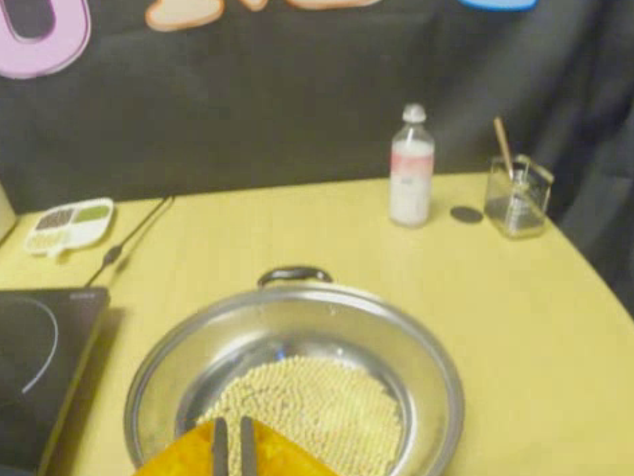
Determine the distance from the point at (184,139) to the point at (321,348). Measure in cm. Use a full sentence.

Going straight from the point at (184,139) to the point at (321,348) covers 47.1cm.

In terms of depth, which comes first from the camera: the point at (320,258) or the point at (321,348)? Use a full sentence.

Of the two, the point at (320,258) and the point at (321,348), the one nearest the camera is the point at (321,348).

Camera-to-point at (516,89) range? Measure in cm. Use a full sentence.

The point at (516,89) lies at roughly 68.8cm from the camera.

What's the range from the camera to the point at (312,358)? Measure in cm. Use a full sentence.

From the viewpoint of this photo, the point at (312,358) is 42.3cm away.

If I drew a straight line from the point at (516,89) to the point at (312,358), how long would it be? Measure in cm. Use a full sentence.

distance from the point at (516,89) to the point at (312,358) is roughly 63.4cm

